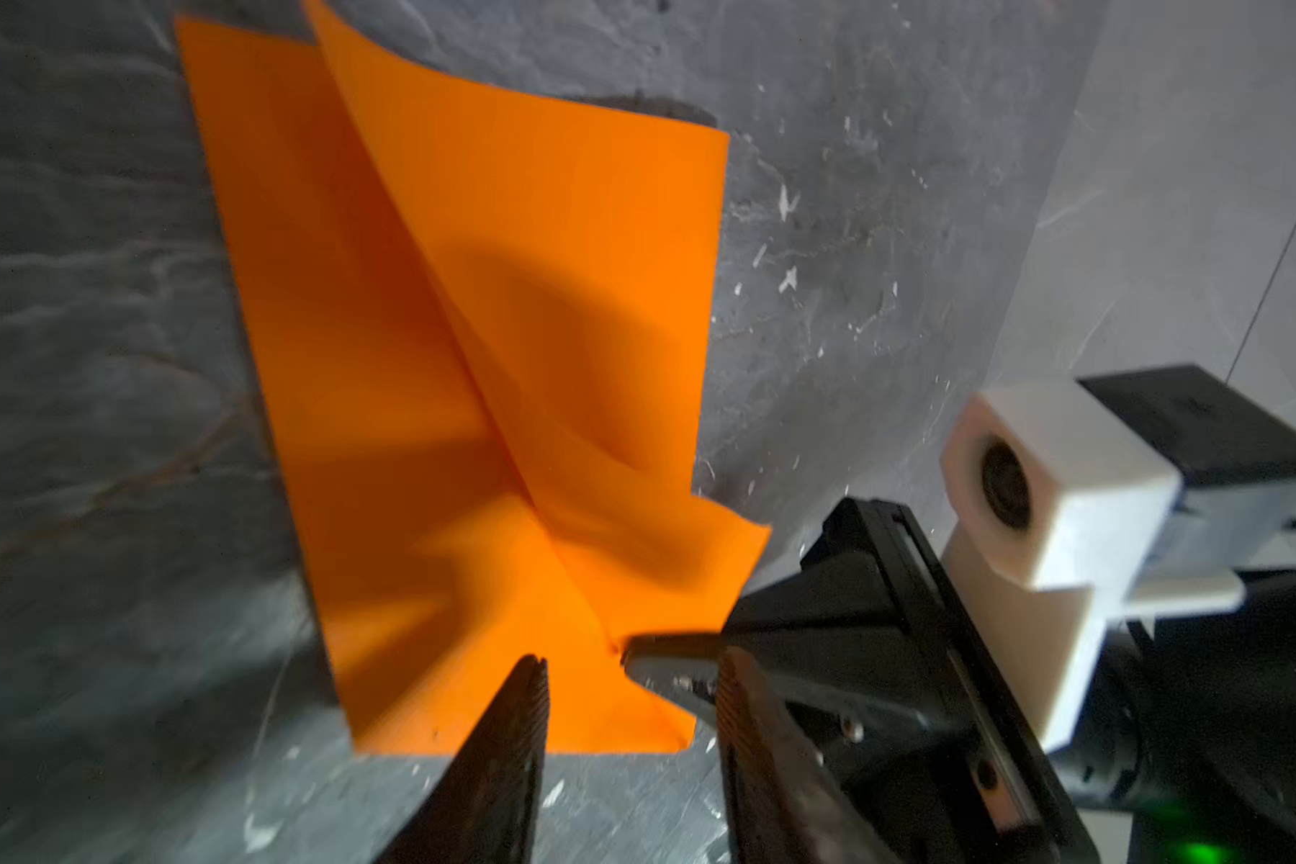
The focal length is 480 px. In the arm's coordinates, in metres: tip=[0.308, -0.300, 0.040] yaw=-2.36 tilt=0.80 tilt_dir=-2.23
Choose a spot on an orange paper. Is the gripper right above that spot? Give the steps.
Orange paper: at (474, 238)
Where the gripper would land: (533, 604)
Offset right in the image ~ -0.007 m
Offset up in the image ~ 0.077 m
Image right, in the arm's axes = (cos(yaw), sin(yaw)) = (cos(-2.36), sin(-2.36)) = (-0.710, -0.704)
Image up, in the arm's axes = (-sin(yaw), cos(yaw)) = (0.704, -0.710)
Move = offset right * image right + offset up * image up = -0.007 * (-0.710, -0.704) + 0.077 * (0.704, -0.710) = (0.059, -0.050) m
Goal = tip + move = (0.308, -0.300) + (0.059, -0.050) = (0.367, -0.350) m
Distance to move = sqrt(0.059**2 + (-0.050)**2) = 0.077 m
Lined up (within 0.02 m)? 0.077 >= 0.02, so no
